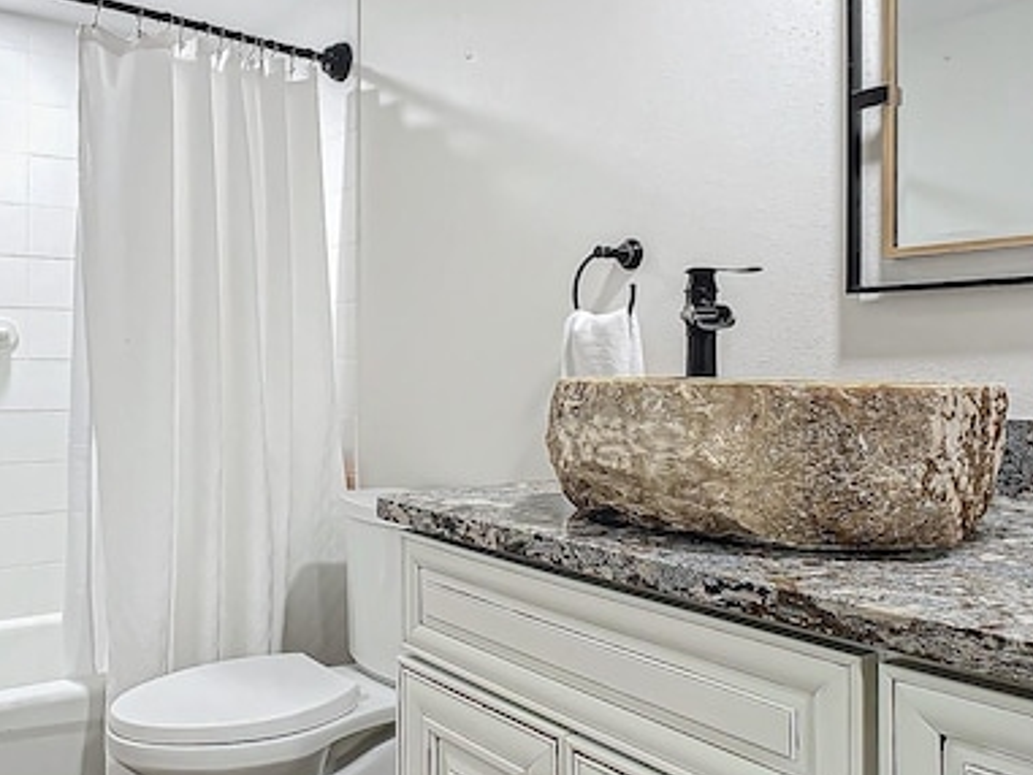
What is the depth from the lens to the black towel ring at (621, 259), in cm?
174.7
